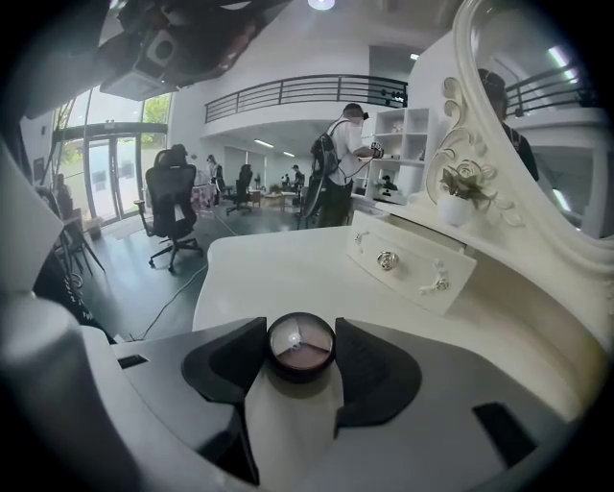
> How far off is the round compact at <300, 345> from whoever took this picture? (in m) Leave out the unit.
0.083
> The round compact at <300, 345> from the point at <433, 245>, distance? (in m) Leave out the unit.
0.155
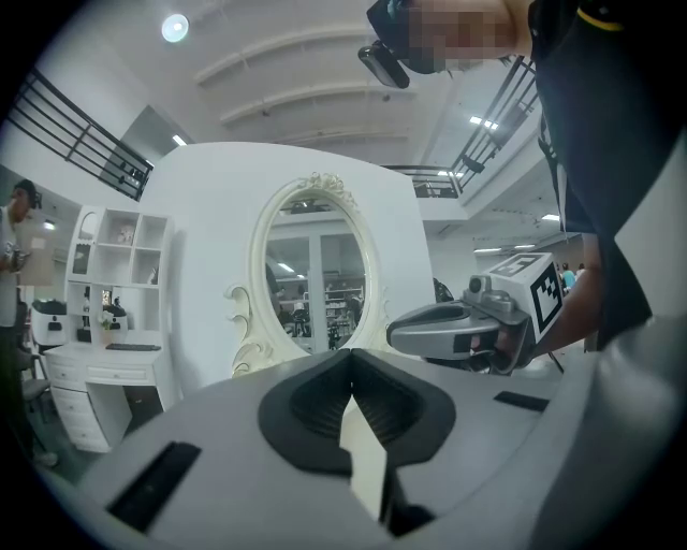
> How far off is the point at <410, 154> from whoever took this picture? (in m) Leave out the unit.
3.961
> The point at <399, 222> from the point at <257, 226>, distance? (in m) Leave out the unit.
0.901
